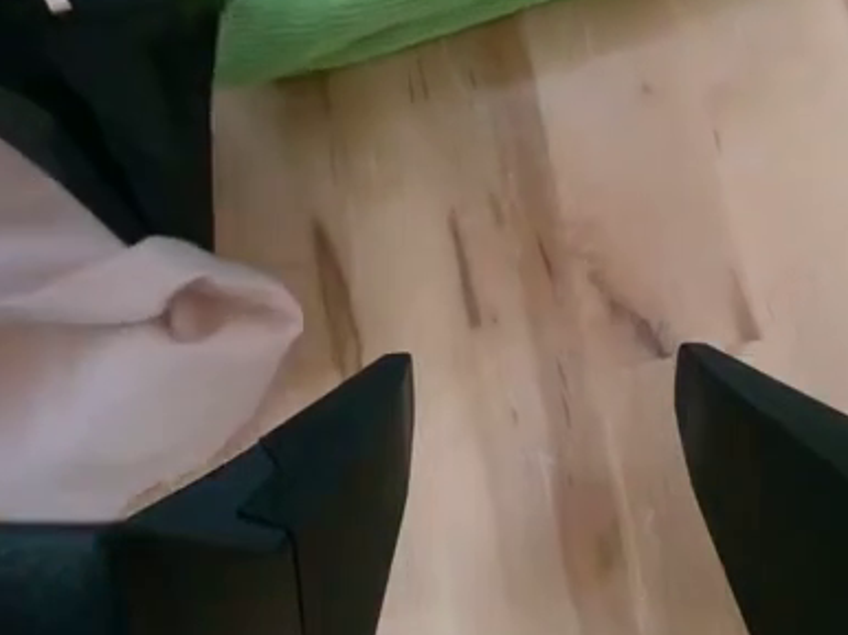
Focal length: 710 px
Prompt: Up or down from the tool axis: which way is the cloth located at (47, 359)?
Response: Down.

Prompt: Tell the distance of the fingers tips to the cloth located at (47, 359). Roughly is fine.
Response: Around 14 centimeters.

